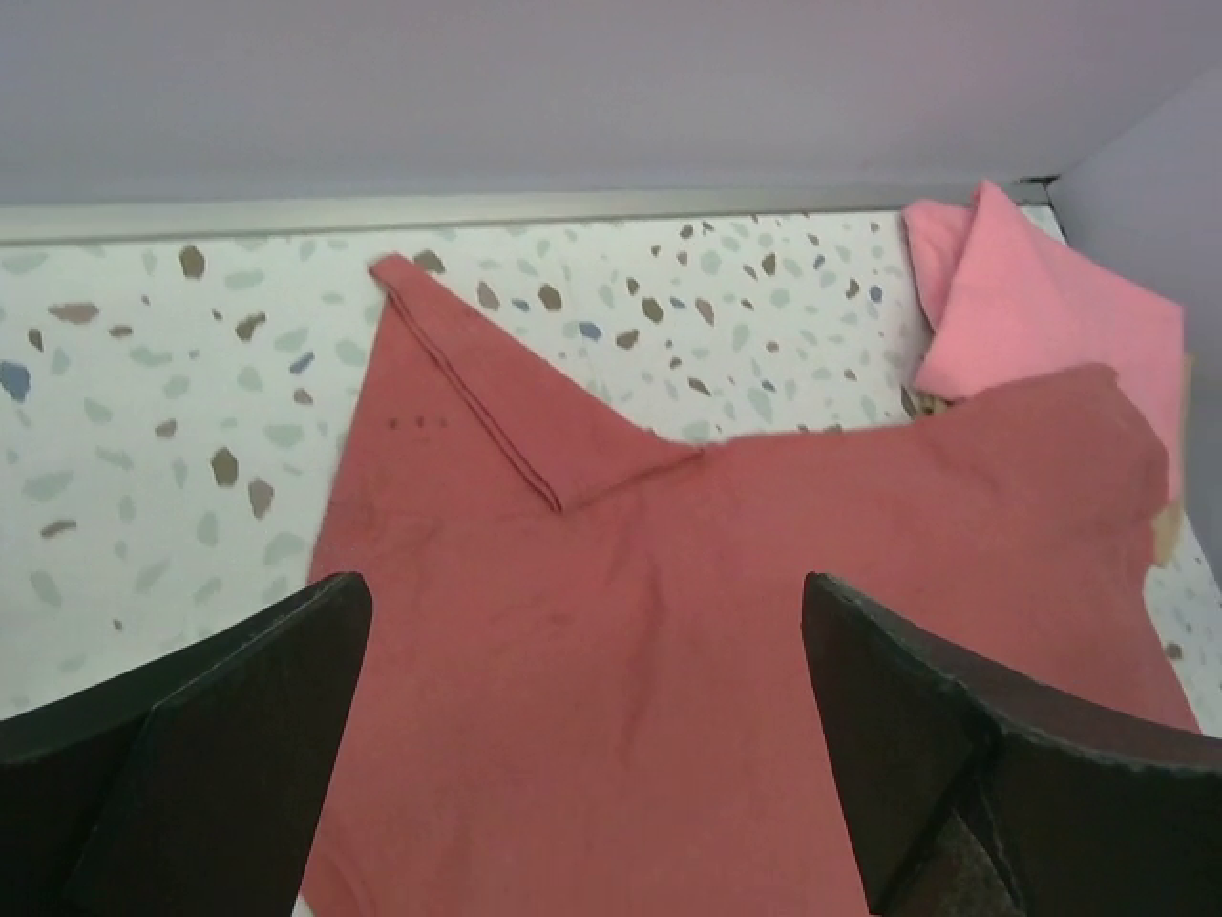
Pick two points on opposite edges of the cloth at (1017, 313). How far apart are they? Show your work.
True size ≈ 23.4 cm
Opposite edges: (913, 267), (1182, 386)
Size in pixels = √((1182 − 913)² + (386 − 267)²) = 294 px
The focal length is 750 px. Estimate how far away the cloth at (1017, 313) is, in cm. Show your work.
Distance = focal length × true size / size in pixels = 750 × 23.4 / 294 = 59.7 cm
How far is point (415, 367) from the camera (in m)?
0.43
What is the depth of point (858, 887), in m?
0.43
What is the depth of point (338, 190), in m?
0.44
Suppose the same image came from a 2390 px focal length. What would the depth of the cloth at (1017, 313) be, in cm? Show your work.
Distance = focal length × true size / size in pixels = 2390 × 23.4 / 294 = 190.2 cm
